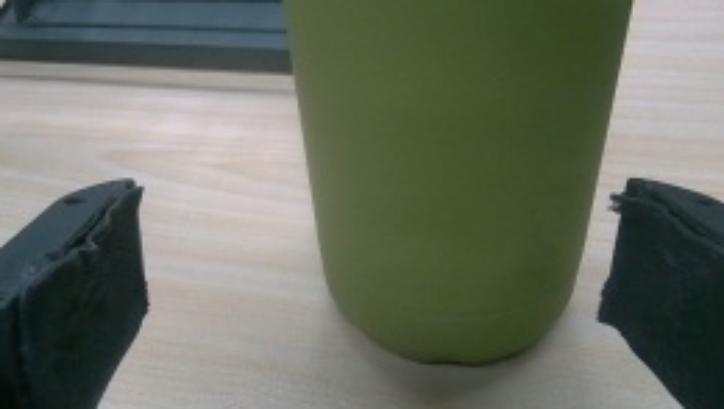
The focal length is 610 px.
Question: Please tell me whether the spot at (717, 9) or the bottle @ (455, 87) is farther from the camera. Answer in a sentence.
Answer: It would be the spot at (717, 9).

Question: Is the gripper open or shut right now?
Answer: The gripper is open, with its two fingers spread apart.

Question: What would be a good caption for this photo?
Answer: A green container between the jaws of a gripper on a light wooden surface.

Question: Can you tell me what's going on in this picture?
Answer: A green, rounded, cup-like or bottle-like object stands on a pale wood-grain surface between two dark gripper fingers, with part of a dark tray-like item behind it.

